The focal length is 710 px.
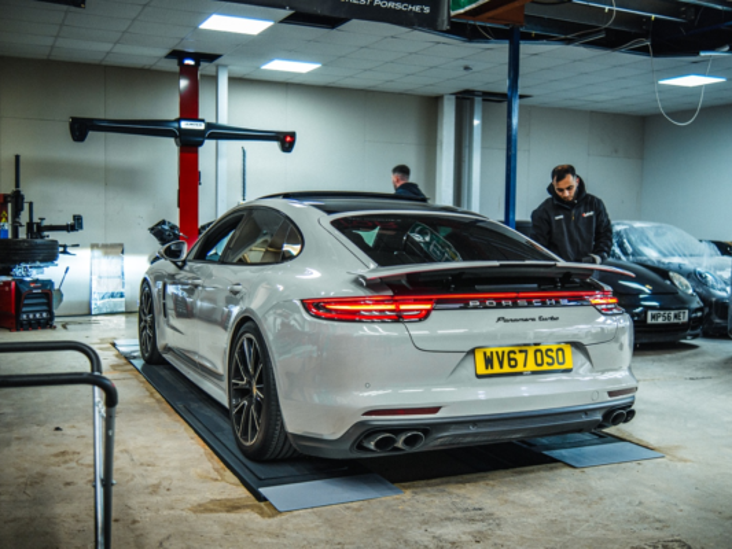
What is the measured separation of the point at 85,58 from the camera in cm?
987

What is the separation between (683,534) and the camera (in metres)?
2.61

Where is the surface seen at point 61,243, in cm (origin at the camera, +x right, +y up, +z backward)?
(-429, 43, -1009)

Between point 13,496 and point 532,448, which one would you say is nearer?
point 13,496

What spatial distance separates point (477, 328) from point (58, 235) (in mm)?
8934

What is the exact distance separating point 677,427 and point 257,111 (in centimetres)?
885

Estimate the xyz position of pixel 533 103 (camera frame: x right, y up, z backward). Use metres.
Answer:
(3.21, 3.28, -13.60)

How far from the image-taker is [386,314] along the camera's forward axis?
8.75 ft

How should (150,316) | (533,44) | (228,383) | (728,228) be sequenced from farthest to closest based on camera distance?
(728,228), (533,44), (150,316), (228,383)

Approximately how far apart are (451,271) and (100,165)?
880 cm

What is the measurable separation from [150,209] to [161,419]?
7.06 metres

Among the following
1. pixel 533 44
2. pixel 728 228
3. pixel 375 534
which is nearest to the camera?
pixel 375 534

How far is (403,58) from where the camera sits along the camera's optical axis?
9766mm

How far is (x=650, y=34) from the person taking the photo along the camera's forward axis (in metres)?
8.78

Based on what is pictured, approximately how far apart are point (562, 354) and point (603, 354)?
0.22 metres

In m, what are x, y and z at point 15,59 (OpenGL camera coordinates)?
(-4.77, 2.93, -9.78)

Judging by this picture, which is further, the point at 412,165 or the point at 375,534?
the point at 412,165

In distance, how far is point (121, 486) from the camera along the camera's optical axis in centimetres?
307

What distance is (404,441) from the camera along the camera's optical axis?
269 cm

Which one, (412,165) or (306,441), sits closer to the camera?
(306,441)

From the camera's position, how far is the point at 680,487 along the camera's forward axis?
123 inches

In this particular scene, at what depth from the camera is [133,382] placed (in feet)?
17.0

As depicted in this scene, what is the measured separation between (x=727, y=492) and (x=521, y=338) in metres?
1.22
